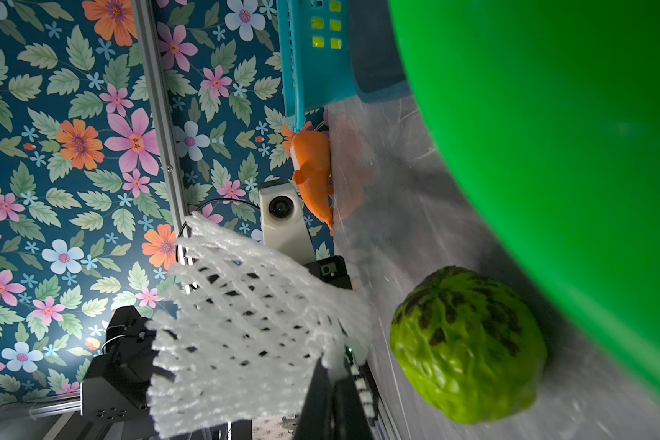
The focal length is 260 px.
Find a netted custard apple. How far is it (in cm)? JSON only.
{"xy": [468, 347], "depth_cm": 11.0}
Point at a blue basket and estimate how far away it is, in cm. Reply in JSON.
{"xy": [312, 21], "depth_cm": 17.1}
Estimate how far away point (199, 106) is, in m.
0.626
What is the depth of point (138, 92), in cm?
59.0
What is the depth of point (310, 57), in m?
0.177
